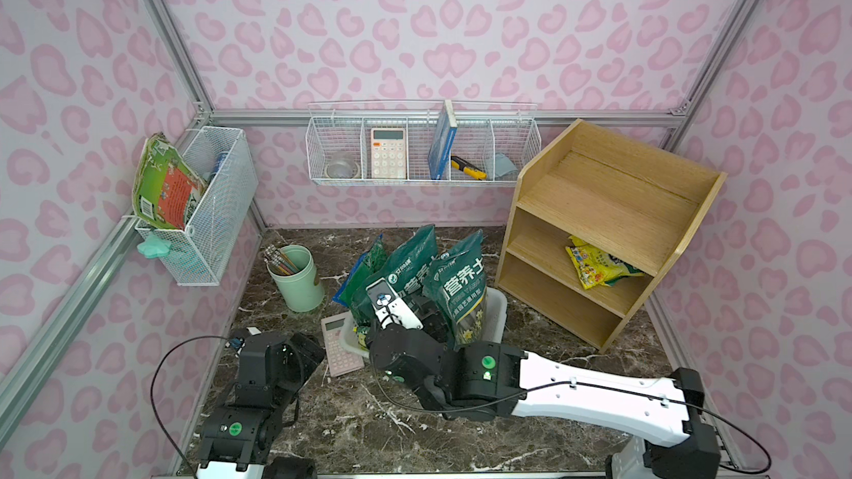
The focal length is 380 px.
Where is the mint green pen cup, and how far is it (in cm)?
(301, 290), 98.0 cm
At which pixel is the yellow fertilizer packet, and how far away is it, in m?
(595, 267), 0.864 m
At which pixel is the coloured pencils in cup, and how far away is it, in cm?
(280, 264), 93.3 cm
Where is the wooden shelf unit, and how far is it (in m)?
(598, 219), 0.795 m
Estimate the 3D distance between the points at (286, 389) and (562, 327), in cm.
69.5
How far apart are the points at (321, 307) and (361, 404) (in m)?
0.29
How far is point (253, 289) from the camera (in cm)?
109.0
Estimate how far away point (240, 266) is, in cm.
116.7
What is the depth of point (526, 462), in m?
0.80
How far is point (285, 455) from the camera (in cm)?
80.9
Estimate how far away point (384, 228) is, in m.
1.24
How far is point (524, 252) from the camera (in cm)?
93.9
